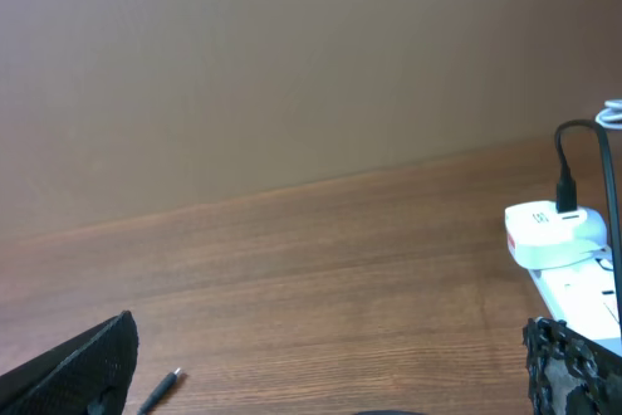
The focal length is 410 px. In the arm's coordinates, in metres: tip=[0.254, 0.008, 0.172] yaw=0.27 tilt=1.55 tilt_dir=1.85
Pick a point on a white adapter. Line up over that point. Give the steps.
White adapter: pixel (554, 239)
Where the gripper would land: below the image
Gap right in the image ≈ 0.140 m
Gap up in the image ≈ 0.195 m
Image right, in the arm's axes = (cos(yaw), sin(yaw)) = (cos(0.27), sin(0.27)) = (0.964, 0.267)
Image up, in the arm's axes = (-sin(yaw), cos(yaw)) = (-0.267, 0.964)
Move = gap right × image right + gap up × image up = 0.140 × (0.964, 0.267) + 0.195 × (-0.267, 0.964) = (0.083, 0.225) m
Goal = tip + move = (0.254, 0.008) + (0.083, 0.225) = (0.337, 0.233) m
Length of the move = √(0.083² + 0.225²) = 0.240 m
Already lined up (within 0.02 m)? 0.240 ≥ 0.02, so no
